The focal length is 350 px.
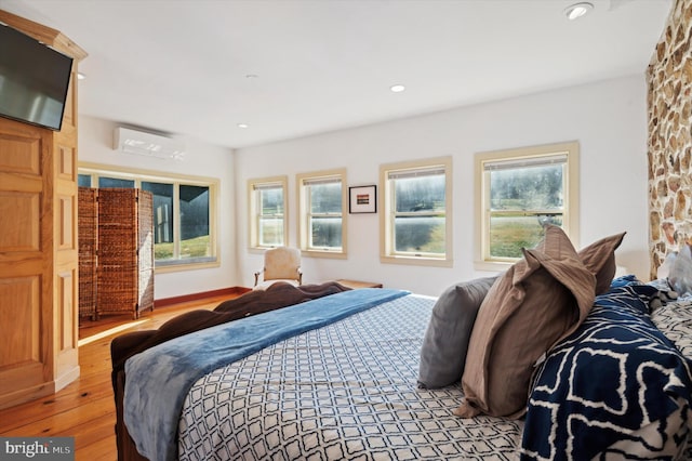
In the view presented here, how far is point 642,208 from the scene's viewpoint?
3086 millimetres

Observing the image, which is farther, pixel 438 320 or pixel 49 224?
pixel 49 224

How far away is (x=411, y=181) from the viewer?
4.43 m

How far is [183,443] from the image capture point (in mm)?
1234

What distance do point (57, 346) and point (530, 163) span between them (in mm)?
4438

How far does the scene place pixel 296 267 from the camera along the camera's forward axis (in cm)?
496

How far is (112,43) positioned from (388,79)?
2.21 metres

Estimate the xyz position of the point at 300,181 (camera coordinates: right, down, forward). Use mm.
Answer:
(-701, -750, 5367)

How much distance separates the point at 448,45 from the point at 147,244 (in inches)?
173

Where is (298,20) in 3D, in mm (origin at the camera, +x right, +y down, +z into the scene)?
(-310, -1388, 2322)

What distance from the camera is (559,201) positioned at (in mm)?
3510

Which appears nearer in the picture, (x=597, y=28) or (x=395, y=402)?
(x=395, y=402)

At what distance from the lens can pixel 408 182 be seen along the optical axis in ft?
14.6

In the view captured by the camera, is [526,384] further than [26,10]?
No

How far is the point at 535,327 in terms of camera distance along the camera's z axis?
961 mm

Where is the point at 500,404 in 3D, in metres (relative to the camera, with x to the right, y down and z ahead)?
(0.44, 0.49, 1.00)

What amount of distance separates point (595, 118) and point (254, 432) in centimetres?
377

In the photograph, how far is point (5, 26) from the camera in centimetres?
212

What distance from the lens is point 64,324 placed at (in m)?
2.72

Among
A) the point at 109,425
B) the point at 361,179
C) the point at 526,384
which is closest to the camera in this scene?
the point at 526,384

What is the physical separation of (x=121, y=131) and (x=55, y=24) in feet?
7.52

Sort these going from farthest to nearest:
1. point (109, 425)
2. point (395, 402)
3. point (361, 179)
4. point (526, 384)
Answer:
1. point (361, 179)
2. point (109, 425)
3. point (395, 402)
4. point (526, 384)

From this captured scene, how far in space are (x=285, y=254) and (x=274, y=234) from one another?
95 centimetres
